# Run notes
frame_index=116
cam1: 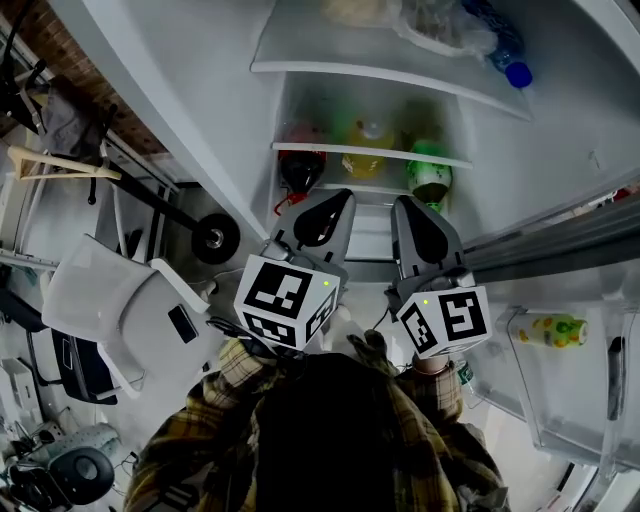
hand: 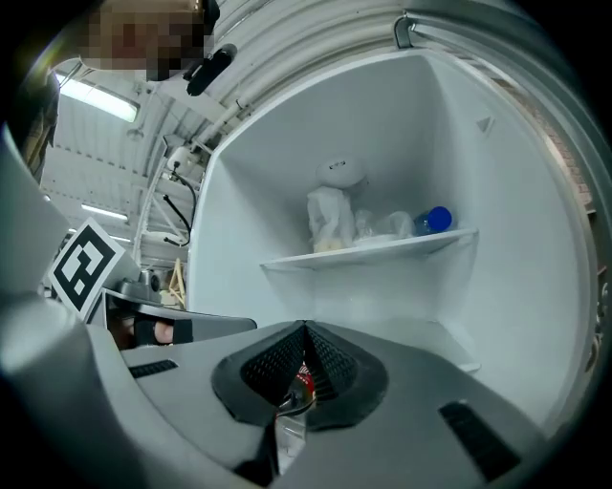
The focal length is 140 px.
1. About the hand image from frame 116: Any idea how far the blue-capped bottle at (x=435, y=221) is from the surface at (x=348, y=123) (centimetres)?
about 22.9 centimetres
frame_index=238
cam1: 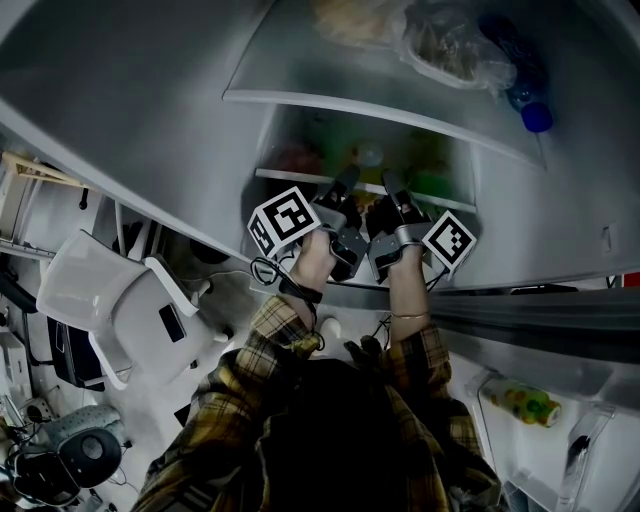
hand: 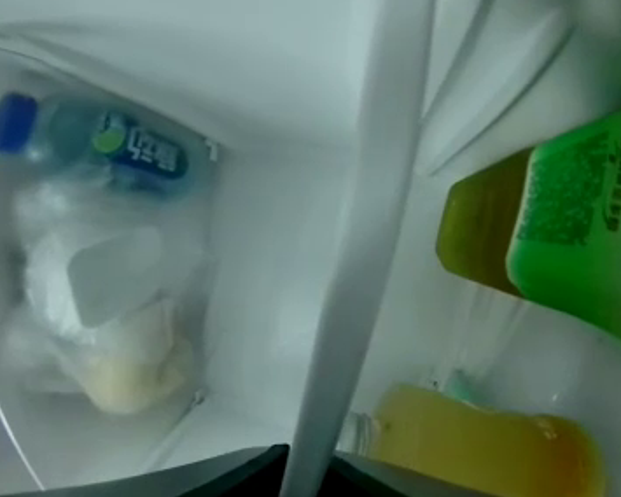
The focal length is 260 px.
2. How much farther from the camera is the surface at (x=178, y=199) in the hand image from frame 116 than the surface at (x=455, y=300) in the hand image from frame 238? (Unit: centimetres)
65.9 centimetres
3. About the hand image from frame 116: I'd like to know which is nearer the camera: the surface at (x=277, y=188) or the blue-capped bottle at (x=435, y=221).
the blue-capped bottle at (x=435, y=221)
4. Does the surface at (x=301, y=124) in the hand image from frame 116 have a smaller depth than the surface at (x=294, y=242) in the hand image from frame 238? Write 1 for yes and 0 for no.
1
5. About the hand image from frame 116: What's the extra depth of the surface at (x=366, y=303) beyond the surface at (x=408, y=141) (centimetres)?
about 21.1 centimetres
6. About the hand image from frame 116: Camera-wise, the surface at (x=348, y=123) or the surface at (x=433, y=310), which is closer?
the surface at (x=348, y=123)
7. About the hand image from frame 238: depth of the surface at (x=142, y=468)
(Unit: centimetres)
about 21.1 centimetres
